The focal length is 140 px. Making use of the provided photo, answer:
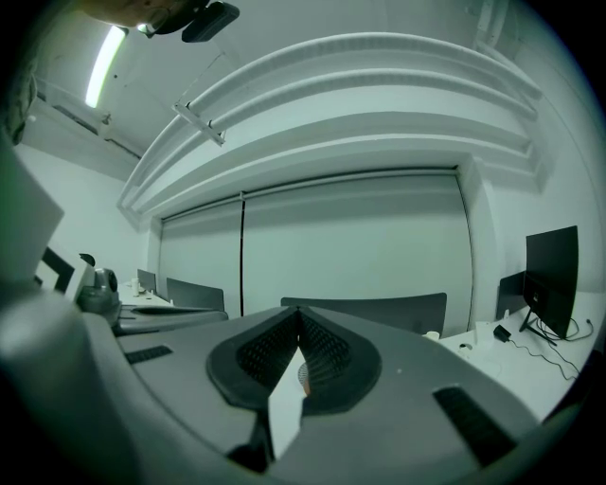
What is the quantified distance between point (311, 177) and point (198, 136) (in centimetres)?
89.4

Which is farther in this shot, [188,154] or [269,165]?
[188,154]

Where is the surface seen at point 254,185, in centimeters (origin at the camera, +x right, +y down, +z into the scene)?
(-39.1, -43.5, 110.8)

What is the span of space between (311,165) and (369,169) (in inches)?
16.39

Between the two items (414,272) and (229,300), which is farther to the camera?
(229,300)

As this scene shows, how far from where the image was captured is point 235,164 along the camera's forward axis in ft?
3.548

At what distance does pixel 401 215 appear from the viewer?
0.814m

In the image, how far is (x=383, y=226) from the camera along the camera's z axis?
2.767ft

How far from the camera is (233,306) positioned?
43.93 inches

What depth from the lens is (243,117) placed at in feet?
2.225

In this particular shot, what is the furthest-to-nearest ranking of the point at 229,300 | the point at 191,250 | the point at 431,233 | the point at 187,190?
the point at 191,250
the point at 187,190
the point at 229,300
the point at 431,233

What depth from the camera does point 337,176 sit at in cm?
95.8

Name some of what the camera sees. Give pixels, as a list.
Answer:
- small round grille (301, 376)

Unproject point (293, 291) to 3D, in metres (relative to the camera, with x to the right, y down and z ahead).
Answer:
(-0.061, 0.377, 0.969)

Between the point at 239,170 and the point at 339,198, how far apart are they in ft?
2.653

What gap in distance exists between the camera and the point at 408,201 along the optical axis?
80.7cm

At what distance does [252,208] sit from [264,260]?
459 mm

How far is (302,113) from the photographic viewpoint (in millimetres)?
799
